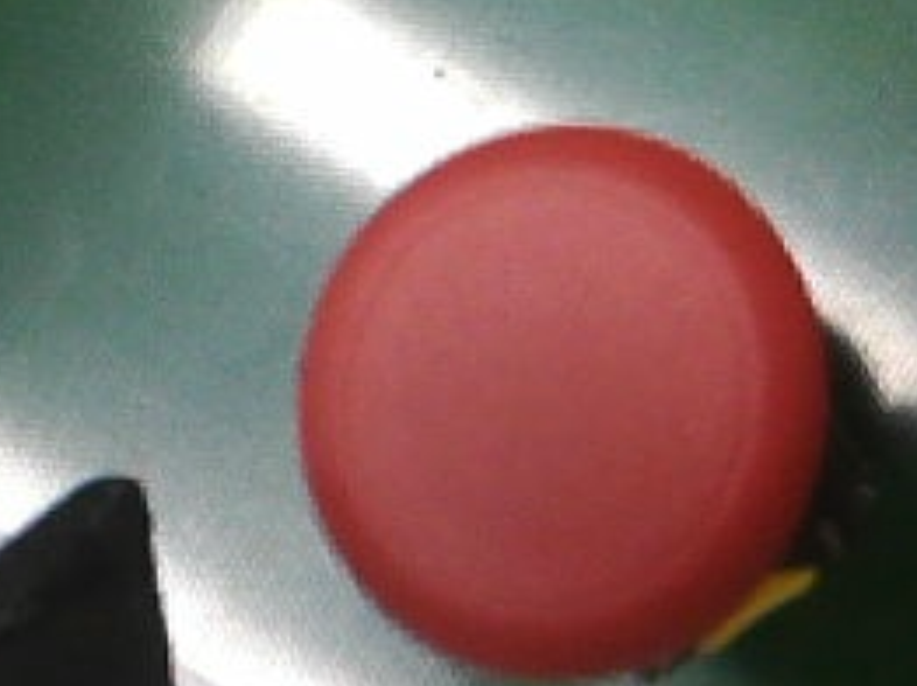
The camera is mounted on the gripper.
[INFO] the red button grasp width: 3.5 cm
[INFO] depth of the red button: 11.3 cm
